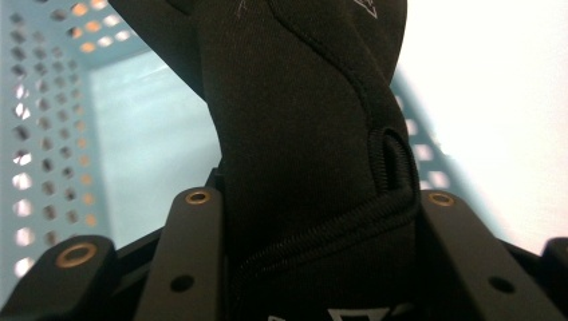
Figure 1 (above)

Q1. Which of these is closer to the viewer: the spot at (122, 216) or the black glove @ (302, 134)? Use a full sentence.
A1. Weighing the spot at (122, 216) against the black glove @ (302, 134) for camera distance, the nearer is the black glove @ (302, 134).

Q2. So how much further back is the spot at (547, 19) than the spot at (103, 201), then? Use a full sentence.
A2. The depth of the spot at (547, 19) minus the depth of the spot at (103, 201) comes out to 43 millimetres.

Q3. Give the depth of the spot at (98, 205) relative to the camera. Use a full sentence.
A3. Along the camera's viewing axis, the spot at (98, 205) is 202 millimetres out.

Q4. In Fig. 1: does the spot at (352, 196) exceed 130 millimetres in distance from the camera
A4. Nope.

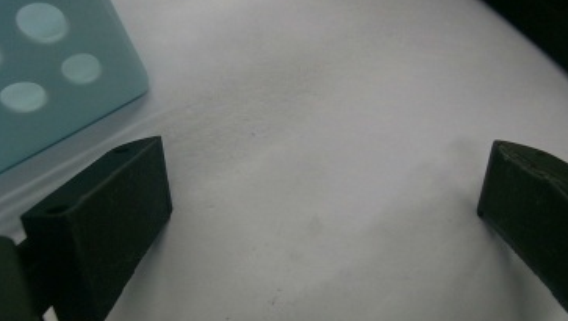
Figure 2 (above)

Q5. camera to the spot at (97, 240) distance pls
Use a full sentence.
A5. The distance between the lens and the spot at (97, 240) is 64 millimetres.

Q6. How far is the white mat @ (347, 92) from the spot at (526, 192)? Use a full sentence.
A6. Measured point to point, the white mat @ (347, 92) and the spot at (526, 192) are 63 millimetres apart.

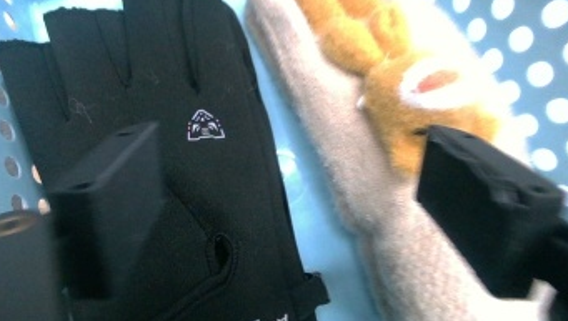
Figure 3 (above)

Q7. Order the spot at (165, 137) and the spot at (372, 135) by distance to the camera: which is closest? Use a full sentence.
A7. Of the spot at (165, 137) and the spot at (372, 135), the one in front from the camera's view is the spot at (165, 137).

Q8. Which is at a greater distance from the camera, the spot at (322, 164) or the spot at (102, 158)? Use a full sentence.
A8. Looking at the spot at (322, 164) and the spot at (102, 158), the one further back is the spot at (322, 164).

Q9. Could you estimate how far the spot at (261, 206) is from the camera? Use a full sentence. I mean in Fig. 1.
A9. The distance from the camera to the spot at (261, 206) is 74 millimetres.

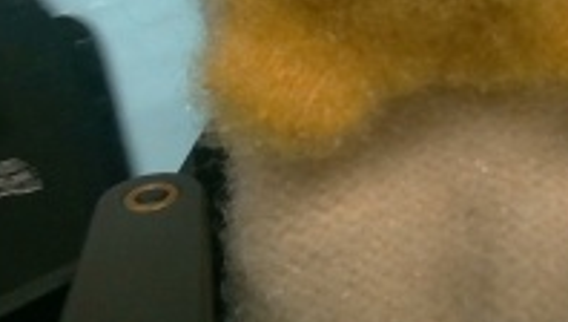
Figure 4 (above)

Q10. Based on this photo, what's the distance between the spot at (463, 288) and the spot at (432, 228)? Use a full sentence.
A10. Between the spot at (463, 288) and the spot at (432, 228), the distance is 8 millimetres.

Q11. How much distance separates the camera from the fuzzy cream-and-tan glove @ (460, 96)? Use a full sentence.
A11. The fuzzy cream-and-tan glove @ (460, 96) sits 65 millimetres from the camera.

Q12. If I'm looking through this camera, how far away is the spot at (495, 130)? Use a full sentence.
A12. The spot at (495, 130) has a depth from the camera of 66 millimetres.

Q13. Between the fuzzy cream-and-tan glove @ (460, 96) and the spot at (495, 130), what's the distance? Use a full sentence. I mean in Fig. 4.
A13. Taking depth into account, the fuzzy cream-and-tan glove @ (460, 96) and the spot at (495, 130) are 5 millimetres apart.

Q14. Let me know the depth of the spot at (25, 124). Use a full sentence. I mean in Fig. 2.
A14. The camera's distance to the spot at (25, 124) comes out to 96 millimetres.

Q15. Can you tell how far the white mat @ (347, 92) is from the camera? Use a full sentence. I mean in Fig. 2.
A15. The camera is separated from the white mat @ (347, 92) by 116 millimetres.

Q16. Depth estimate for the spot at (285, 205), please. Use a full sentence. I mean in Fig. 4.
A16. The spot at (285, 205) appears at a camera distance of 70 millimetres.

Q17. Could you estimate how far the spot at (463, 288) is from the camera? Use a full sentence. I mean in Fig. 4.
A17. The spot at (463, 288) has a depth from the camera of 68 millimetres.

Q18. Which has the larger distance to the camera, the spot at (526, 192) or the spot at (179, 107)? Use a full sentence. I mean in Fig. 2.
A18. From the camera's viewpoint, the farther of the spot at (526, 192) and the spot at (179, 107) is the spot at (179, 107).

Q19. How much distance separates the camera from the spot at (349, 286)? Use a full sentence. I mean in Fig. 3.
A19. From the lens, the spot at (349, 286) is about 166 millimetres away.

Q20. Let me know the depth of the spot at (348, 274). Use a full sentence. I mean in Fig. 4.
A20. The spot at (348, 274) has a depth from the camera of 69 millimetres.

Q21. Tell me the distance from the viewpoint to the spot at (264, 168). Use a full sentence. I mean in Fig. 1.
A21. The range from the camera to the spot at (264, 168) is 73 millimetres.

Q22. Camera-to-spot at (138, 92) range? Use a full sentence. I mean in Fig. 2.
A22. The distance between the lens and the spot at (138, 92) is 113 millimetres.

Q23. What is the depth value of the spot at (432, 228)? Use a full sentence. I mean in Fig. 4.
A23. The z-distance from the camera to the spot at (432, 228) is 68 millimetres.

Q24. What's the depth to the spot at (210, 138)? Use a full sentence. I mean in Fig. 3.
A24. From the look of it, the spot at (210, 138) is 144 millimetres from the camera.

